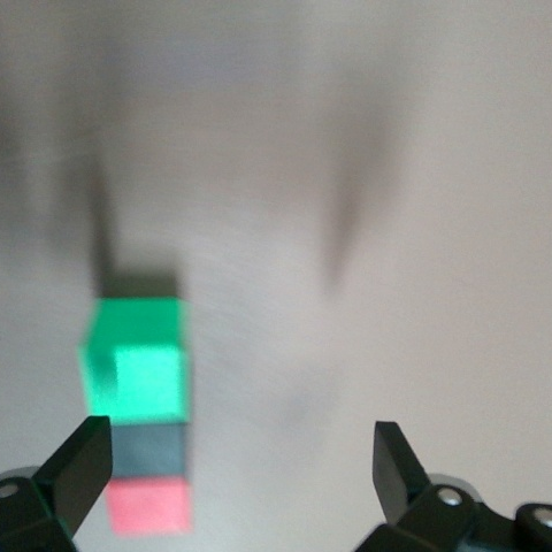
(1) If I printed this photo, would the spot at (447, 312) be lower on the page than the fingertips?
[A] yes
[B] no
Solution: B
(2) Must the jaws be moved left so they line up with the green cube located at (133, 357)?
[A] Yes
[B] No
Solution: A
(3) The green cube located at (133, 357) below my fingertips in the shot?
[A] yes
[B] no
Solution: B
